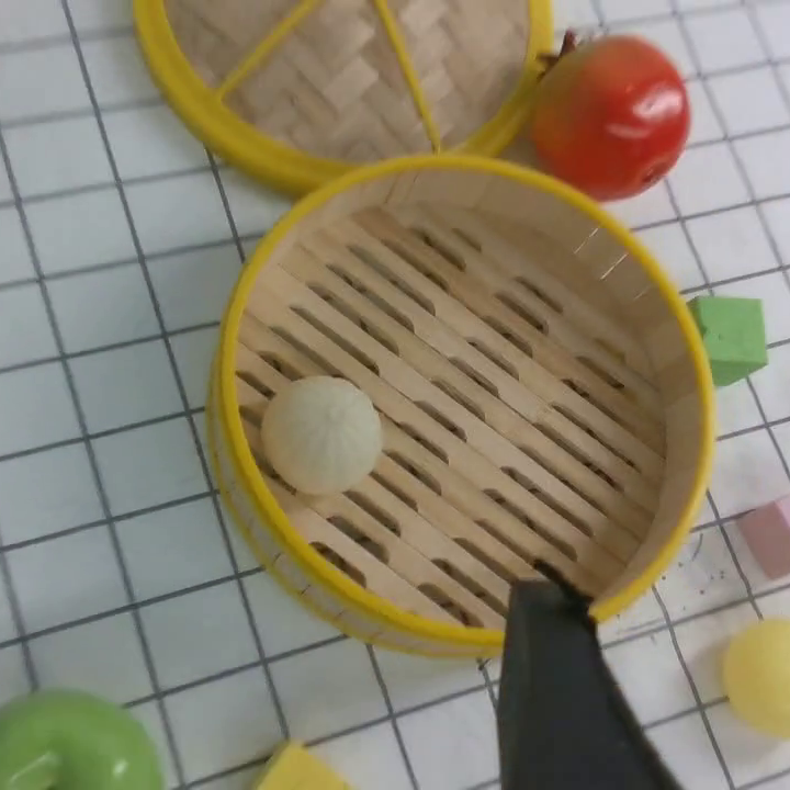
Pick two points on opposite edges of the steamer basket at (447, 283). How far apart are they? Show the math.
Physical size ~ 21.3 cm
Edge pixels: (216, 359), (710, 457)
Size in pixels = sqrt((710 - 216)**2 + (457 - 359)**2) = 504 px
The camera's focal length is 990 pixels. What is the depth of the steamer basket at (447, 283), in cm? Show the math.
Distance from the camera = focal length * physical size / size in pixels = 990 * 21.3 / 504 = 41.8 cm
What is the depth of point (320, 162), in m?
0.462
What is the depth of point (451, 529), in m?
0.426
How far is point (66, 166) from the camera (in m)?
0.463
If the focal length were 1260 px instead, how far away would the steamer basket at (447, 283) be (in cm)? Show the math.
Distance from the camera = focal length * physical size / size in pixels = 1260 * 21.3 / 504 = 53.2 cm
